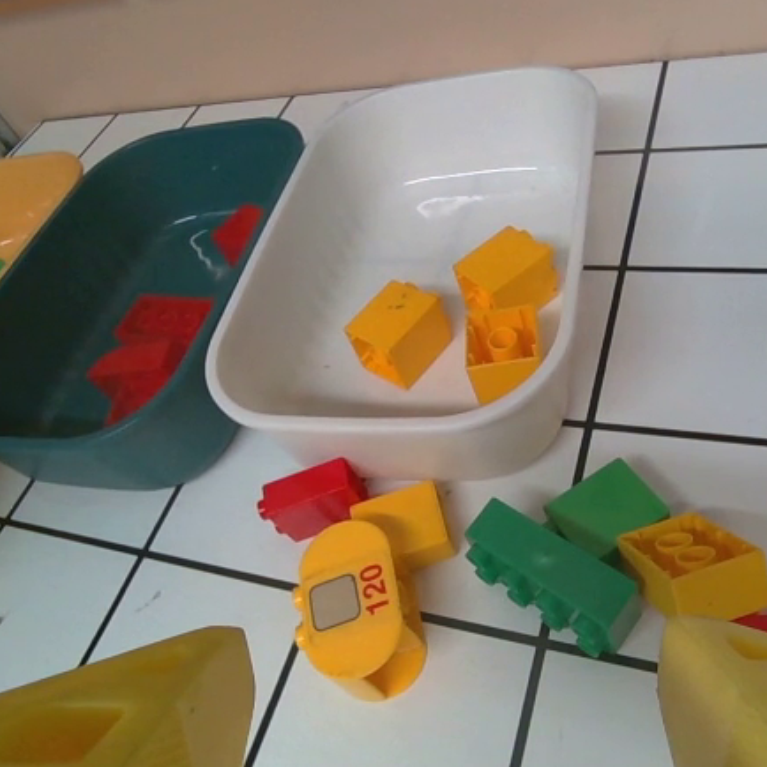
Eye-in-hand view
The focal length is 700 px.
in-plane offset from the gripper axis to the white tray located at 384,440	Left: 2.3 centimetres / down: 6.3 centimetres.
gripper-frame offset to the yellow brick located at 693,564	Right: 8.0 centimetres / down: 7.4 centimetres / forward: 10.9 centimetres.
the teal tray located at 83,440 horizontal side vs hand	Left.
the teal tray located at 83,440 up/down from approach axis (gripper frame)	Down: 7.6 centimetres.
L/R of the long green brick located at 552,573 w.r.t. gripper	Right.
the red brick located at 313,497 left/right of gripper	Left.
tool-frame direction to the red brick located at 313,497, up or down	Down.
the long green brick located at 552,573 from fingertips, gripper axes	Right: 3.9 centimetres / down: 9.1 centimetres / forward: 12.6 centimetres.
